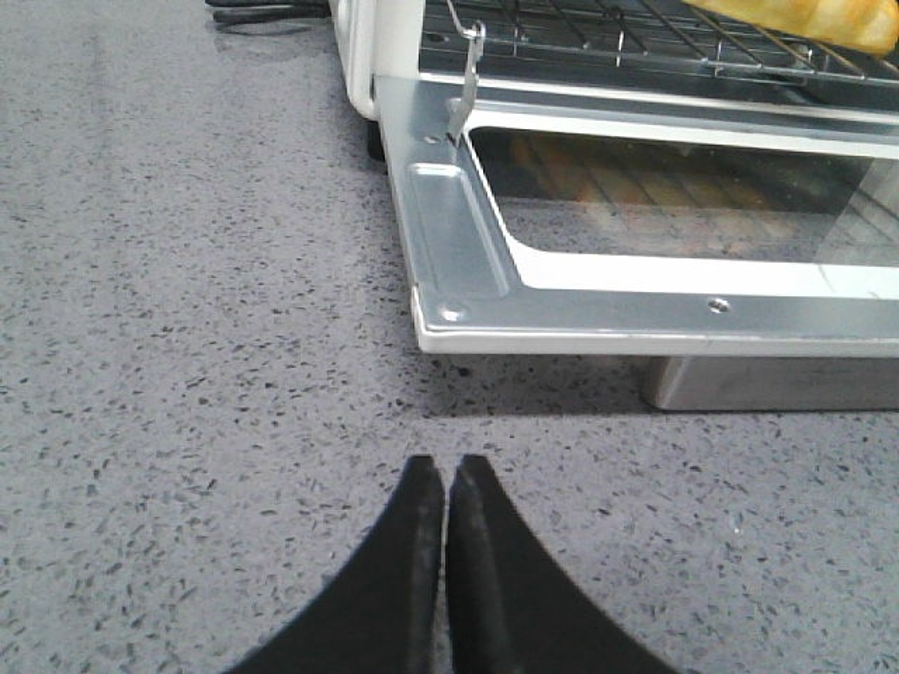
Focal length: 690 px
axial distance tip to the bread seen at (x=857, y=24) = 21.0 cm.
the bread seen at (x=857, y=24) horizontal offset from tool tip = 17.1 cm right.
Cam view up-or-down from the gripper's centerline for the bread seen at (x=857, y=24) = Up.
